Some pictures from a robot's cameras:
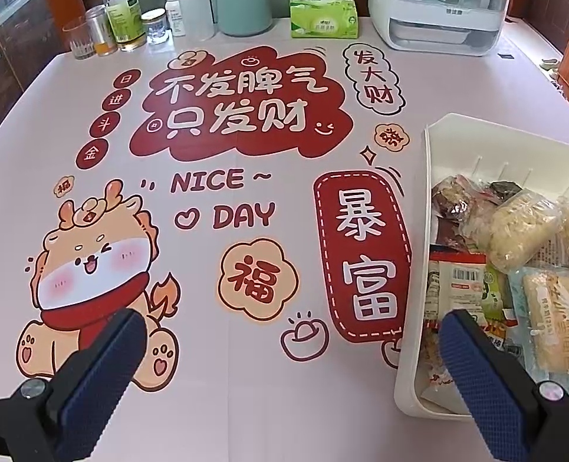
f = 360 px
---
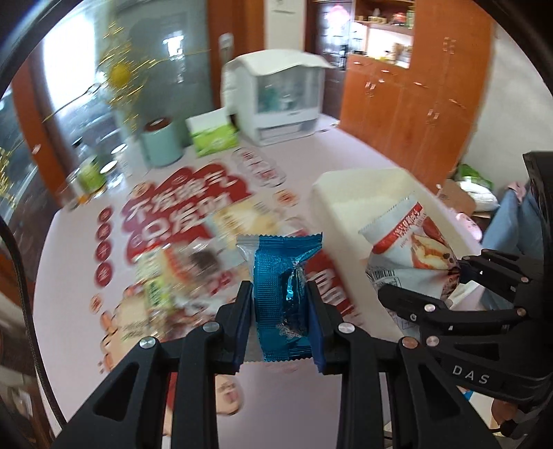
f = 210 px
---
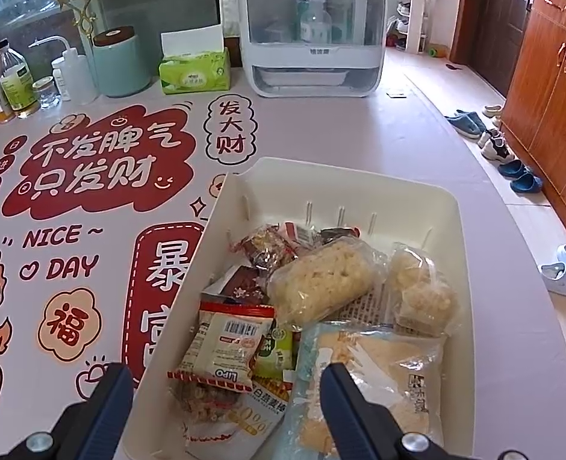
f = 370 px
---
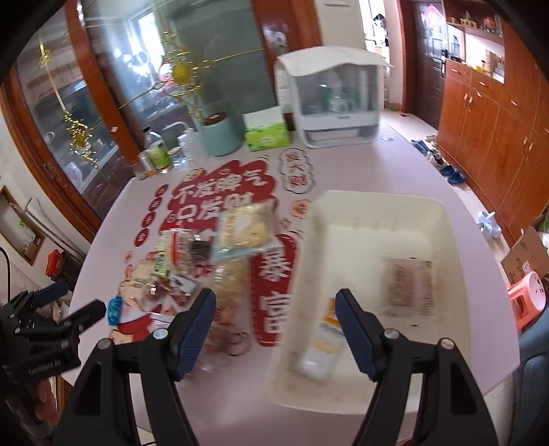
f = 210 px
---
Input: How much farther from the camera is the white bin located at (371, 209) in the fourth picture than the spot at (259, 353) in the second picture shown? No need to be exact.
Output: 228 mm
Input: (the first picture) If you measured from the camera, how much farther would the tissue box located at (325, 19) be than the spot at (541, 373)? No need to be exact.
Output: 367 mm
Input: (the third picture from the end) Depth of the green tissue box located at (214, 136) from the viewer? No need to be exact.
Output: 563 mm
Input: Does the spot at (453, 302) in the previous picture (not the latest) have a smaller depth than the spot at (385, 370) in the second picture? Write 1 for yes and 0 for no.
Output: 0
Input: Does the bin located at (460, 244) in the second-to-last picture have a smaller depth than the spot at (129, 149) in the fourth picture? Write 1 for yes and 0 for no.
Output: 1
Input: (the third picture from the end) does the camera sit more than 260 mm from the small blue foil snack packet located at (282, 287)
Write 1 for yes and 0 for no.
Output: 0
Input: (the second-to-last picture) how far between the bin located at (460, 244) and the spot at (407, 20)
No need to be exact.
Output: 3132 mm
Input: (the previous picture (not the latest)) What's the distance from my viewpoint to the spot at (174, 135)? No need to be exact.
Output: 570 mm
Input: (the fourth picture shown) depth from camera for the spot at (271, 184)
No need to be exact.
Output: 509 mm
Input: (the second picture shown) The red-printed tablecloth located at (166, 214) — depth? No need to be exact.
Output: 434 mm
